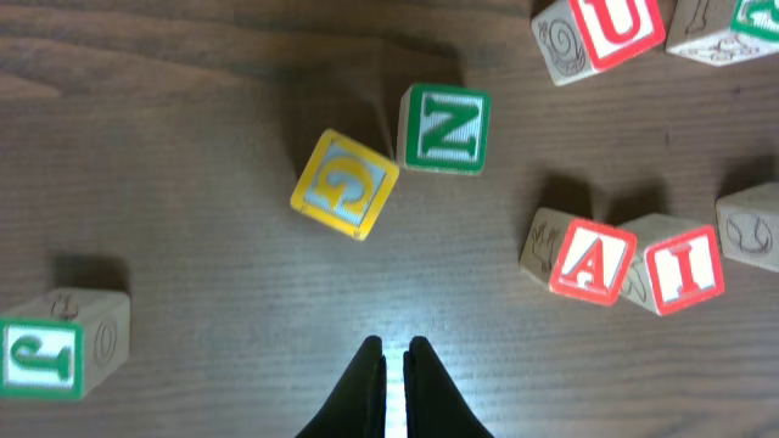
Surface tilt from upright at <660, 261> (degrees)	89
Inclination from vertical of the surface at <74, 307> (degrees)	0
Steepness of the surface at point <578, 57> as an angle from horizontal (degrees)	89
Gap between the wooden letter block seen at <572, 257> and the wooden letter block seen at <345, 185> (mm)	67
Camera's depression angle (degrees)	80
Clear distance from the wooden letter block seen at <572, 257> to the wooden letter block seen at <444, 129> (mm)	39
